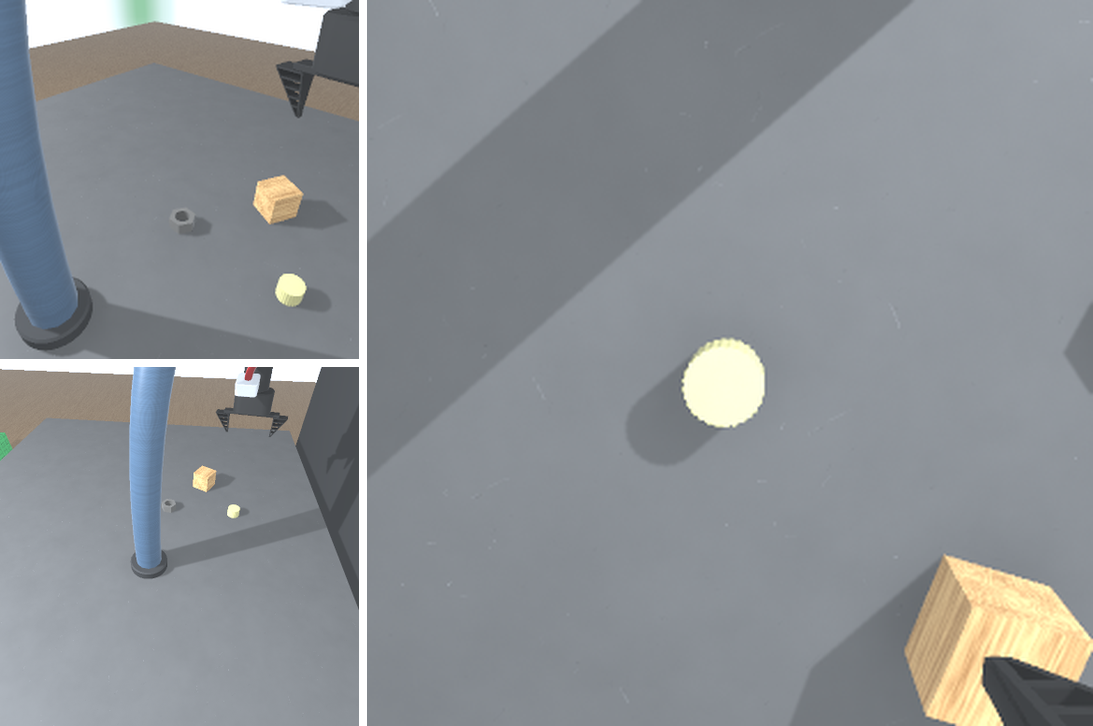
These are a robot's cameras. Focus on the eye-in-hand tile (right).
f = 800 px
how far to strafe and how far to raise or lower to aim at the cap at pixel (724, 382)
right by 0.6 centimetres, up by 0.3 centimetres
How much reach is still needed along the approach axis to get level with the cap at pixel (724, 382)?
22.2 centimetres
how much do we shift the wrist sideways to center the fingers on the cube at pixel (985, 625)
right by 11.4 centimetres
